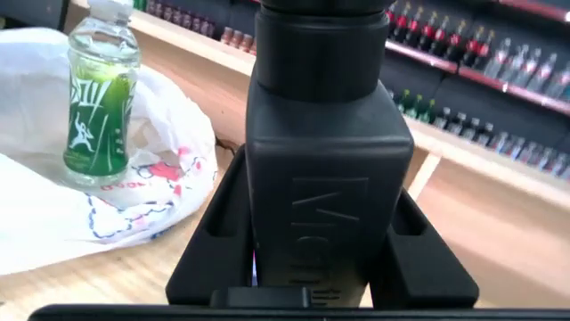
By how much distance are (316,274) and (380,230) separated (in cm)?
2.4

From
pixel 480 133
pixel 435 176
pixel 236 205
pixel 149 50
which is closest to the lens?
pixel 236 205

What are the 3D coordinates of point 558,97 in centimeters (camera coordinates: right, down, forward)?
(162.2, -39.8, 169.0)

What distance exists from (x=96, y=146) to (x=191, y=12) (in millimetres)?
1969

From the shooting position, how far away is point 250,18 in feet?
6.471

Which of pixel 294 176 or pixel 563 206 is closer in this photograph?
pixel 294 176

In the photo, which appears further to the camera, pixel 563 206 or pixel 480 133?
pixel 480 133

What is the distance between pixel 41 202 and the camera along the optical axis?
0.263 m

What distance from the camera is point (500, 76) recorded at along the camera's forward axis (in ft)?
5.772

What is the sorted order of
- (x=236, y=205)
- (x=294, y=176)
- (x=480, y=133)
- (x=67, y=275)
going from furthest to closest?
(x=480, y=133)
(x=67, y=275)
(x=236, y=205)
(x=294, y=176)

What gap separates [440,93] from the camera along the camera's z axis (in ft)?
6.004

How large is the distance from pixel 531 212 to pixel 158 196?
57.4 centimetres

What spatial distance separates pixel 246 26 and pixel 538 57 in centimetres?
182.2

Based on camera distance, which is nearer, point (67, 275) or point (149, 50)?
point (67, 275)

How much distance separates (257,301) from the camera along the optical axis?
60 mm

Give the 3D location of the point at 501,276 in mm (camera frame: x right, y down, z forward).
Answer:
(373, 192, 493)

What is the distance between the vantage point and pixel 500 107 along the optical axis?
1.743m

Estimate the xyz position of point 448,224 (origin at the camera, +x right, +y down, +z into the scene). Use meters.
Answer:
(0.295, 0.107, 0.518)

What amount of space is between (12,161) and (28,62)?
12.0 cm

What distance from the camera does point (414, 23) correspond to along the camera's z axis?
184.1 cm

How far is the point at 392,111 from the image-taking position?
0.068 meters

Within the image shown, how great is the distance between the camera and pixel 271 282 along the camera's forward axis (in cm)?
8.8

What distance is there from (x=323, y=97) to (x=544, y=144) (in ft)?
7.443
